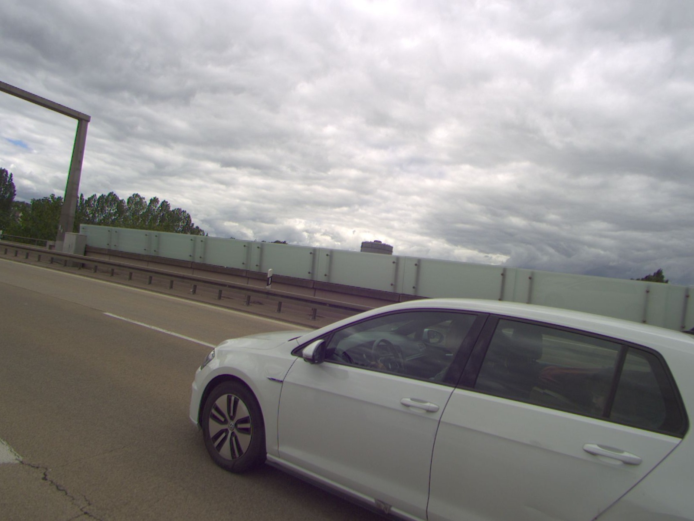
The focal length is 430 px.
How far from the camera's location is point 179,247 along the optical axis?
17425 millimetres

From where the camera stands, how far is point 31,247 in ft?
80.5

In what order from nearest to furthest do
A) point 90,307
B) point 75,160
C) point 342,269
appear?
point 90,307 < point 342,269 < point 75,160

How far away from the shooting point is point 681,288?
27.1ft

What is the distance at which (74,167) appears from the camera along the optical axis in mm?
22584

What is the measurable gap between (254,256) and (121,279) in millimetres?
6599

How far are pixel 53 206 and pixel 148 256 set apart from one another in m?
14.9

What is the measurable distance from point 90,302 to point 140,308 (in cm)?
111

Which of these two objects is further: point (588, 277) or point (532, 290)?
point (532, 290)

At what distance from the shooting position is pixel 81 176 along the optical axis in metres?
22.9

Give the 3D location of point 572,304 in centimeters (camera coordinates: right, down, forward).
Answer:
(507, 96, 935)

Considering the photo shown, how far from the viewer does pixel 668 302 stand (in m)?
8.37

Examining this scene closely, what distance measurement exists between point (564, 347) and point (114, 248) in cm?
2159

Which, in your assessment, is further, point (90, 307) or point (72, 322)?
point (90, 307)

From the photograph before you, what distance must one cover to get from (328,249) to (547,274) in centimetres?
637

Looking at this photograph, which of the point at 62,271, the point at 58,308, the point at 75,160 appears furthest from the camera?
the point at 75,160

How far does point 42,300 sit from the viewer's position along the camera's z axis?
9.85 metres

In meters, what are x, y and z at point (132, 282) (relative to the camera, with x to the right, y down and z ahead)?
(-8.17, 0.84, 16.78)

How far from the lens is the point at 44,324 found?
23.6 feet

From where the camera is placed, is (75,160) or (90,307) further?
(75,160)

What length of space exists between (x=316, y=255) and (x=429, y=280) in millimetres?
3928

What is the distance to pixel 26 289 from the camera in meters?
11.3

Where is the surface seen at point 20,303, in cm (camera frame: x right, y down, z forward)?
(-661, 86, 902)
